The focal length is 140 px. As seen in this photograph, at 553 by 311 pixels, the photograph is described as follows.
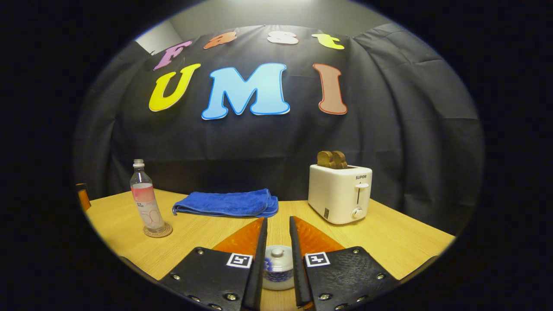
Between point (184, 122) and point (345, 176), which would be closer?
point (345, 176)

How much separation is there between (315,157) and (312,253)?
1.563ft

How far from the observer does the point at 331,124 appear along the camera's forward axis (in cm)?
52.0

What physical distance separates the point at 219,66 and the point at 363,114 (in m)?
0.734

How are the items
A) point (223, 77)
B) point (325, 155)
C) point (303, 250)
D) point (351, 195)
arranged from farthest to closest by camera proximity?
point (223, 77)
point (325, 155)
point (351, 195)
point (303, 250)

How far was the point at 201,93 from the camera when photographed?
1.546ft

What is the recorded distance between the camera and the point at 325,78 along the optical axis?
1.668ft

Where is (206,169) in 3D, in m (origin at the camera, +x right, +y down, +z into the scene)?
(-0.281, 0.048, 0.502)

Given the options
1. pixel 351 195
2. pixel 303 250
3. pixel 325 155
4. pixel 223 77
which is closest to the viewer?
pixel 303 250

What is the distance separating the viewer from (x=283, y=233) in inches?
11.48

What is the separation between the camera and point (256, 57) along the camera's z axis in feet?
1.621

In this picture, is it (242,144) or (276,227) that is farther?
(242,144)

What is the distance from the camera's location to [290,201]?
52.8 centimetres

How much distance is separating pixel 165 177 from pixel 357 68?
1.209 m

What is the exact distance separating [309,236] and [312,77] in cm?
64.7

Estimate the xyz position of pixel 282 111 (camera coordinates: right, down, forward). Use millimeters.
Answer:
(22, -205, 497)

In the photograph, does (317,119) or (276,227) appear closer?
(276,227)

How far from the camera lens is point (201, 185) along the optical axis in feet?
1.682

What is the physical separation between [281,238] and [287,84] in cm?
60.0

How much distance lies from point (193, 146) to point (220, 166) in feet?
0.497

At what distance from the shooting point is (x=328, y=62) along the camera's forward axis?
51.1cm

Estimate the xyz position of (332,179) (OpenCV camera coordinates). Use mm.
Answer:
(136, 56, 320)

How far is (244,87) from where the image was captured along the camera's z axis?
1.591 feet
